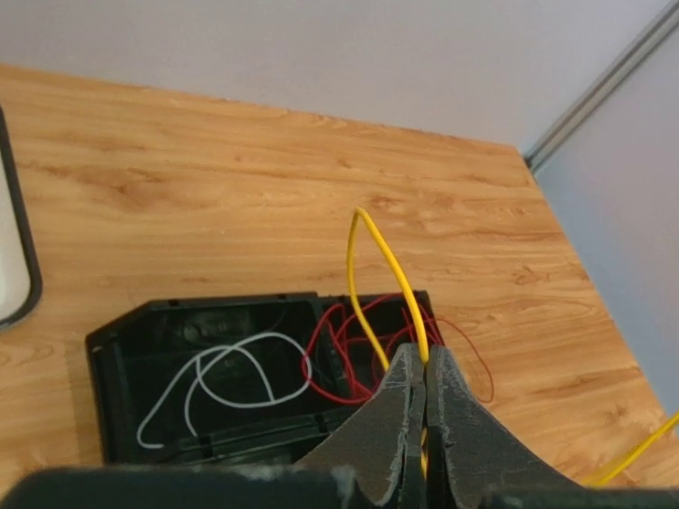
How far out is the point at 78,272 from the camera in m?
0.547

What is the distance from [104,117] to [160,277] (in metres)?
0.200

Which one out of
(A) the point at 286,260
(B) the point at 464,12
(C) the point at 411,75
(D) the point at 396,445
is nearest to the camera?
(D) the point at 396,445

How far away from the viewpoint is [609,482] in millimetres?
672

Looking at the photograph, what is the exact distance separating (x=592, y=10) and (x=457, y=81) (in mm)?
214

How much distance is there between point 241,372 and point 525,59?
0.621m

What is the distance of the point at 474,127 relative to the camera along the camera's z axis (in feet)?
3.170

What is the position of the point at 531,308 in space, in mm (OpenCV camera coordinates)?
(270, 75, 803)

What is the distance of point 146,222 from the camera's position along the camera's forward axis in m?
0.610

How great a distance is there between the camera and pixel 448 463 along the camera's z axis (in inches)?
2.95

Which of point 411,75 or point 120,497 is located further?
point 411,75

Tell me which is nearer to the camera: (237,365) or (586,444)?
(237,365)

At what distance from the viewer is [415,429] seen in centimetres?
9.1

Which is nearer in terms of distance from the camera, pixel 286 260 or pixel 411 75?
pixel 286 260

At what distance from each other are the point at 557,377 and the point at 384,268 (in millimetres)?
275

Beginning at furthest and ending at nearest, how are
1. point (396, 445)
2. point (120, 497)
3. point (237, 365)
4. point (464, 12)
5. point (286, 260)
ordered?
point (464, 12), point (286, 260), point (237, 365), point (396, 445), point (120, 497)

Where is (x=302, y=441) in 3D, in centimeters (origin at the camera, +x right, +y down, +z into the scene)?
(-2.7, 14.1, 44.9)

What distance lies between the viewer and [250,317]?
0.528m

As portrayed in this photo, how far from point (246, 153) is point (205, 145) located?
0.048 metres

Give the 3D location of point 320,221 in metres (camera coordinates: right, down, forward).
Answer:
(-0.020, -0.038, 0.717)

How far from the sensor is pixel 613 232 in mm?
942

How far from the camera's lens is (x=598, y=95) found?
95.8 cm

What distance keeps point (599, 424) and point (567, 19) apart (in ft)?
1.849
